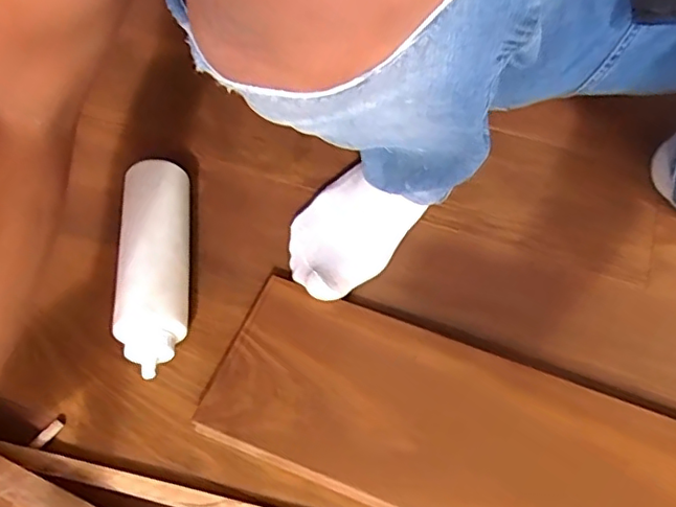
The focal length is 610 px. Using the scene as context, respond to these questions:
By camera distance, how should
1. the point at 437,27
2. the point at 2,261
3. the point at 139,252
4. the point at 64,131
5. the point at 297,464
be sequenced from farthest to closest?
the point at 139,252
the point at 297,464
the point at 64,131
the point at 2,261
the point at 437,27

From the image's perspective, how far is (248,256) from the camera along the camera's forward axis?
61.2cm

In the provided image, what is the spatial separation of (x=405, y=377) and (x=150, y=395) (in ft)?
0.726

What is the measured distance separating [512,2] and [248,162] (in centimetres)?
46.0

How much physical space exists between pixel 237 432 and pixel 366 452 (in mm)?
105

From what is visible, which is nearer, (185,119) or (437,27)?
(437,27)

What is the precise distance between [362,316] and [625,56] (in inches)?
12.10

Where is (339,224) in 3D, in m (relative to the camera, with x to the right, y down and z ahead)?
(0.002, -0.028, 0.584)

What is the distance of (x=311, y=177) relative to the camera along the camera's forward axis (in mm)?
658

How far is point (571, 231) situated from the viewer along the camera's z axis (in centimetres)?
62.2

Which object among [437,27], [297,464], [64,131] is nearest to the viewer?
[437,27]

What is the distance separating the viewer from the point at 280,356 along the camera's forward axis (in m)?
0.536

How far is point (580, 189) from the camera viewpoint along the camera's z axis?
65.2cm

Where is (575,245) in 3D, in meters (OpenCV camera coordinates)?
(0.238, -0.008, 0.613)

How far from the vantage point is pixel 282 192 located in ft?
2.131

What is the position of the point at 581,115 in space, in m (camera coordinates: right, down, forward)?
(0.276, -0.157, 0.696)

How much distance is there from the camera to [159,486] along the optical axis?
488mm

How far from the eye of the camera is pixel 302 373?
52.8 centimetres

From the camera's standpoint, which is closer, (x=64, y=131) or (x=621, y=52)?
(x=64, y=131)

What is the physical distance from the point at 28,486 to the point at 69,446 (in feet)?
0.171

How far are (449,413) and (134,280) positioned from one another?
293mm

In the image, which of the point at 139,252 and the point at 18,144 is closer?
the point at 18,144

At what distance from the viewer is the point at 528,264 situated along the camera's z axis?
601mm
